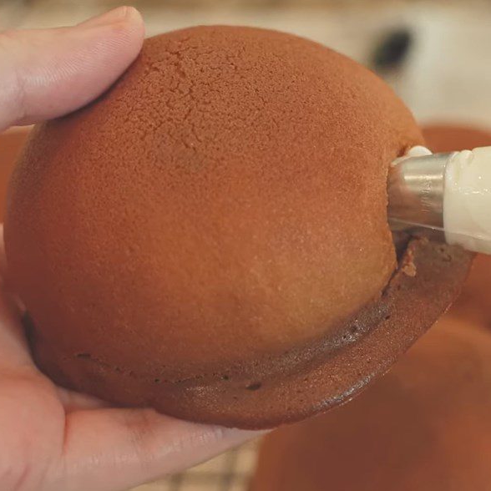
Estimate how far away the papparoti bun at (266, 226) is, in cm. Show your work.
Edges: (5, 253), (467, 253)
Actual size ≈ 9.9 cm
Size in the image = 467 - 5 = 462 px
Focal length ≈ 1190 px
Depth = focal length × actual size / size in the image = 1190 × 9.9 / 462 = 25.5 cm
